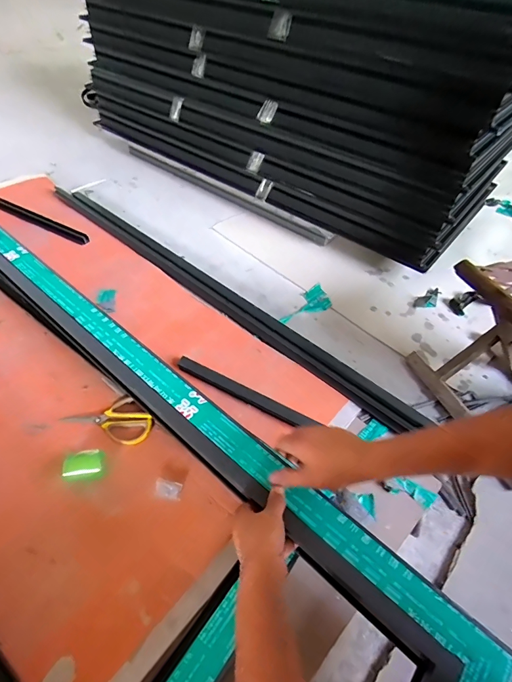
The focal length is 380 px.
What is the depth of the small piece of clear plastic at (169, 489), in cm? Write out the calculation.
Endpoints: (155, 486), (181, 492)
Physical size ≈ 4.3 cm
Size in pixels = √((181 - 155)² + (492 - 486)²) = 27 px
Depth = focal length × physical size / size in pixels = 380 × 4.3 / 27 = 60.5 cm
